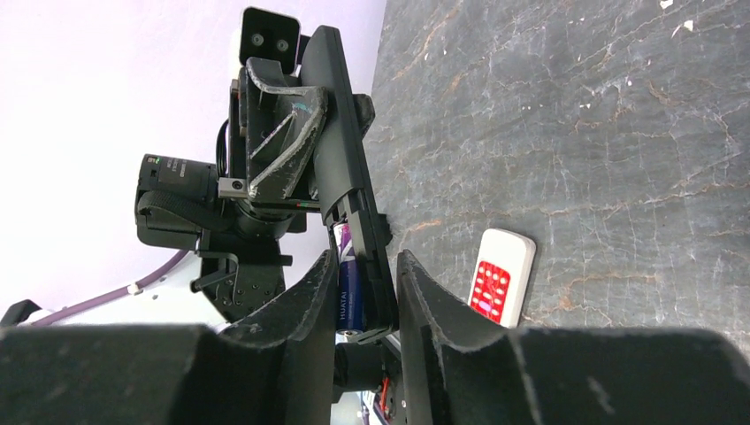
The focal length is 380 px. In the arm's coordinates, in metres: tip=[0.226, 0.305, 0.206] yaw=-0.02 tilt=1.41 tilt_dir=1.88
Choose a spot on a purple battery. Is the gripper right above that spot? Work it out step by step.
Purple battery: at (350, 325)
Going straight down, the gripper lands at: (369, 256)
Offset right in the picture ≈ 0.001 m
Offset up in the picture ≈ -0.026 m
Picture right, in the arm's axes = (cos(yaw), sin(yaw)) = (cos(-0.02), sin(-0.02)) = (1.000, -0.020)
Picture up, in the arm's axes = (-sin(yaw), cos(yaw)) = (0.020, 1.000)
Move = offset right × picture right + offset up × picture up = 0.001 × (1.000, -0.020) + (-0.026) × (0.020, 1.000) = (0.000, -0.026) m
New position = tip + move = (0.226, 0.305) + (0.000, -0.026) = (0.226, 0.279) m
Distance to move = √(0.000² + (-0.026)²) = 0.026 m
Lined up (within 0.02 m)? 0.026 ≥ 0.02, so no
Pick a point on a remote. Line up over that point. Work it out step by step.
Remote: at (506, 248)
Going straight down, the gripper lands at: (369, 256)
Offset right in the picture ≈ -0.108 m, ignoring height (the point only appears right of the landing spot because of the viewpoint)
Offset up in the picture ≈ 0.045 m
Picture right, in the arm's axes = (cos(yaw), sin(yaw)) = (cos(-0.02), sin(-0.02)) = (1.000, -0.020)
Picture up, in the arm's axes = (-sin(yaw), cos(yaw)) = (0.020, 1.000)
Move = offset right × picture right + offset up × picture up = -0.108 × (1.000, -0.020) + 0.045 × (0.020, 1.000) = (-0.107, 0.047) m
New position = tip + move = (0.226, 0.305) + (-0.107, 0.047) = (0.119, 0.352) m
Distance to move = √((-0.107)² + 0.047²) = 0.117 m
Lined up before moving (within 0.02 m)? 0.117 ≥ 0.02, so no
